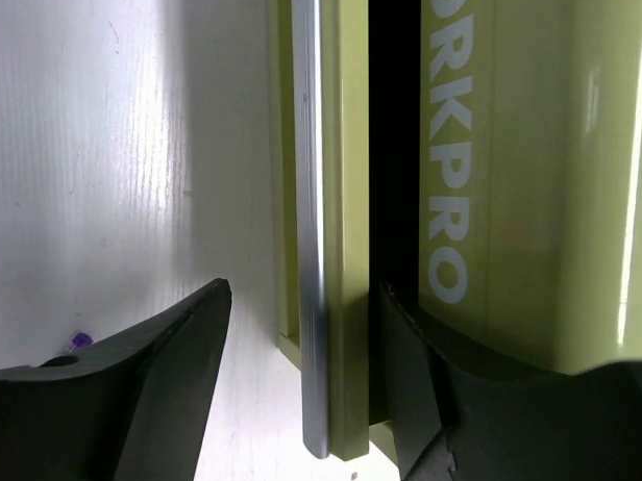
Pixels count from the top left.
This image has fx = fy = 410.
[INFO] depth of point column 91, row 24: 0.211 m
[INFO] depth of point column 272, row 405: 0.282 m
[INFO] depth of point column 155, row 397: 0.081 m
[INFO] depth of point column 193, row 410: 0.105 m
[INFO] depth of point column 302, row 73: 0.127 m
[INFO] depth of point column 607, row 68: 0.085 m
